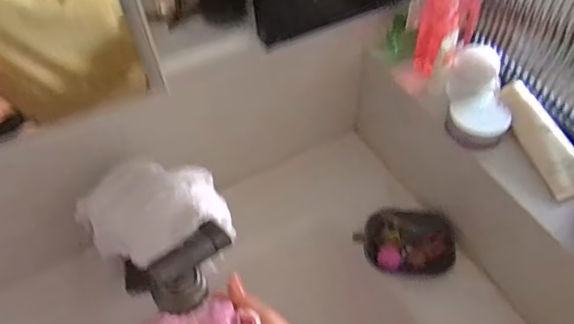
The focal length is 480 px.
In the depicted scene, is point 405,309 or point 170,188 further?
point 405,309

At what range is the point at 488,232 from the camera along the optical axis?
58.1 centimetres

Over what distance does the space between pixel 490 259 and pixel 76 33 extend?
622 mm

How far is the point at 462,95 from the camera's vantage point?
0.59 m

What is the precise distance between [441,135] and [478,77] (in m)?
0.08

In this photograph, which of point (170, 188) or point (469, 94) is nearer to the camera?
point (170, 188)

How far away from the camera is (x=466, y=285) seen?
58.9cm

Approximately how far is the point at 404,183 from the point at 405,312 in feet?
0.67

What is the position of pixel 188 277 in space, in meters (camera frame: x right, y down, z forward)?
(-0.085, 0.104, 0.427)

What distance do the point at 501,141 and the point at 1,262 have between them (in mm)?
668

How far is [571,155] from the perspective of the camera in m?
0.53

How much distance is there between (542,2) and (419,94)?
0.17 meters

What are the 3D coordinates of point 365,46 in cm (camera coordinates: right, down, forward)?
(11.2, -15.7, 67.0)

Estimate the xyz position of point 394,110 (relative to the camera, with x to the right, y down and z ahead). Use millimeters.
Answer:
(159, -72, 682)

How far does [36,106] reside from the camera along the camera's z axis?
69.0cm

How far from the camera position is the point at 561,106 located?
57.4cm

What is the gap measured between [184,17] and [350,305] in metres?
0.39

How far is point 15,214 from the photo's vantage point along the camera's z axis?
67.8cm

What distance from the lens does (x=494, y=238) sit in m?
0.58

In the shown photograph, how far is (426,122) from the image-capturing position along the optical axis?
0.62 metres
